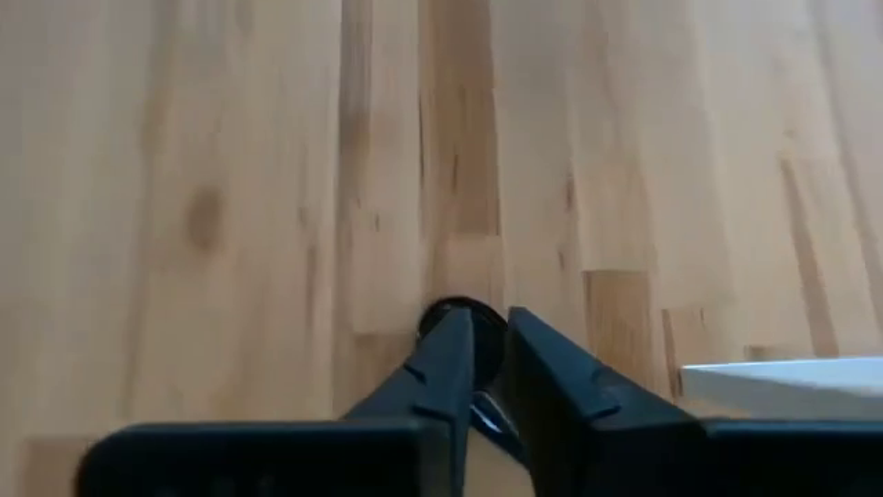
Input: In gripper-forward terms, how far away is the small dark plate at [487, 345] from the tips?
Output: ~0.10 m.
Input: gripper cam: up or down to line up with the small dark plate at [487, 345]?
Output: Down.
